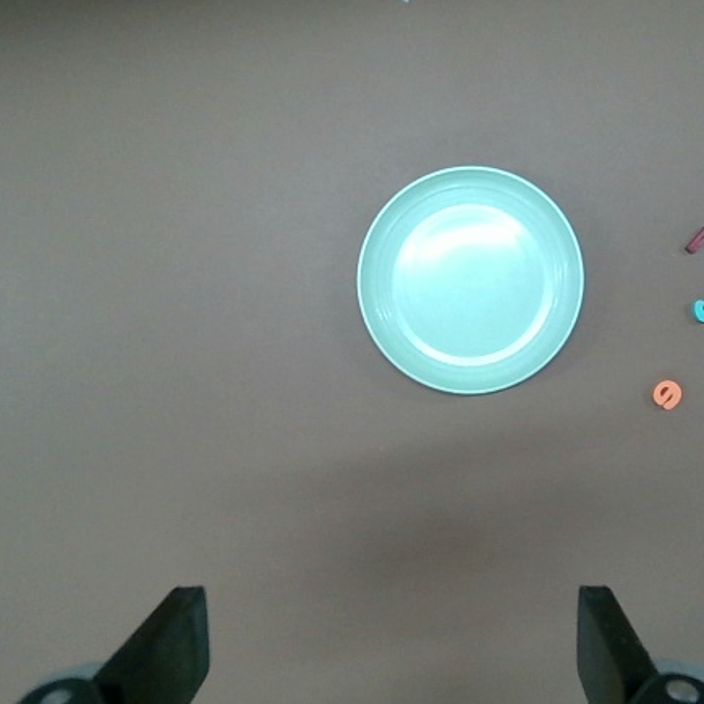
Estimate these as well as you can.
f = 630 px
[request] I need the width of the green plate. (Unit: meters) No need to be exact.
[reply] 0.20 m wide.
